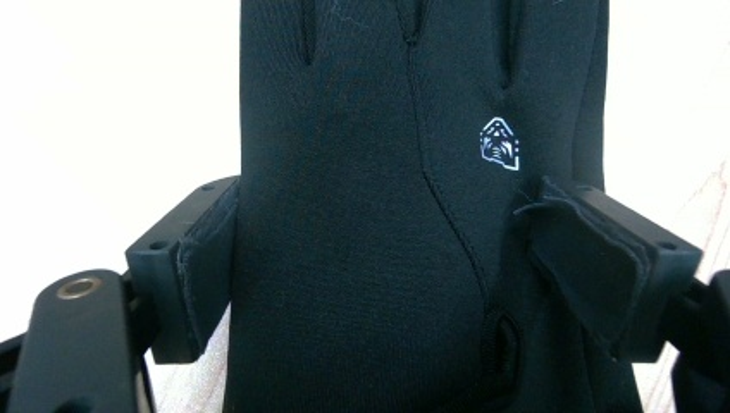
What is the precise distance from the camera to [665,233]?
71mm

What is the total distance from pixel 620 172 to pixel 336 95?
0.283ft

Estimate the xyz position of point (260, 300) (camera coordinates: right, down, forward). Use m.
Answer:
(-0.026, 0.023, 0.093)

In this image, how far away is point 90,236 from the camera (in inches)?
4.17

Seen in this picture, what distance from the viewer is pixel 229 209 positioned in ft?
0.30

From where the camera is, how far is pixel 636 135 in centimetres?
11.9

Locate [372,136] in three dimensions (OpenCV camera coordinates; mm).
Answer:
(2, -19, 99)

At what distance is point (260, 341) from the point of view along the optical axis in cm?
9.2

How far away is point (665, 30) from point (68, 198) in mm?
201

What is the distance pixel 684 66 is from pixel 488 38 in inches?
3.01

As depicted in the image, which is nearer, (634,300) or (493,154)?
(634,300)

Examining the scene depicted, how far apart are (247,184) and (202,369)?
0.156ft

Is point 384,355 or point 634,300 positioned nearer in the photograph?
point 634,300

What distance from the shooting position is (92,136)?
113 millimetres

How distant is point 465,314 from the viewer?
0.10 meters

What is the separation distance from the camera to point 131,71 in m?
0.12

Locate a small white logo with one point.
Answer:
(500,145)
